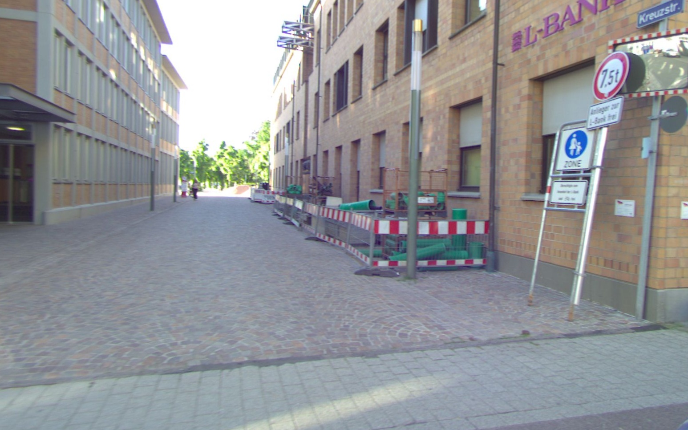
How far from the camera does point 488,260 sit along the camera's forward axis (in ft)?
28.8

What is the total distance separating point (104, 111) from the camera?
72.0ft

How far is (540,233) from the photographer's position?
7632 millimetres

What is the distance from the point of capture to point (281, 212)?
70.6ft

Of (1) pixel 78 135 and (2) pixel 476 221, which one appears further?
(1) pixel 78 135

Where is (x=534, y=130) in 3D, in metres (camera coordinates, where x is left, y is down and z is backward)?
(-3.48, -1.49, -7.95)

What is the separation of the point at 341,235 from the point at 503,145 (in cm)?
536

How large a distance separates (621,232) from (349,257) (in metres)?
5.34

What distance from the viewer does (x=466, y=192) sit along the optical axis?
995 cm

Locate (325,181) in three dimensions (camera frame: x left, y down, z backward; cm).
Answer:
(81, -146, -2026)

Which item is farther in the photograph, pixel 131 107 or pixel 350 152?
pixel 131 107

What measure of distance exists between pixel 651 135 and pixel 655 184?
2.02ft

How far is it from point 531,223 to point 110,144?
22.2 meters

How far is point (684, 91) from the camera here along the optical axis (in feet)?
17.8

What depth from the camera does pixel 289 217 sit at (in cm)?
1876

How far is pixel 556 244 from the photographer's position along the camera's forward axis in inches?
286

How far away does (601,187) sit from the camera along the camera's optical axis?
630 centimetres

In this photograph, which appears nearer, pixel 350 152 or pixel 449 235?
pixel 449 235

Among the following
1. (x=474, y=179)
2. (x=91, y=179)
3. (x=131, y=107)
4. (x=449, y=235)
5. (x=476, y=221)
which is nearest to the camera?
(x=476, y=221)

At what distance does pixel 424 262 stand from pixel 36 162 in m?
13.8

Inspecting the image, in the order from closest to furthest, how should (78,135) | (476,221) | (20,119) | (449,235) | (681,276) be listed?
(681,276) < (476,221) < (449,235) < (20,119) < (78,135)

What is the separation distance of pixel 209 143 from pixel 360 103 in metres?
66.3

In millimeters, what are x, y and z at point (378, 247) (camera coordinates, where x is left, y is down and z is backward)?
(-828, 728, -10310)
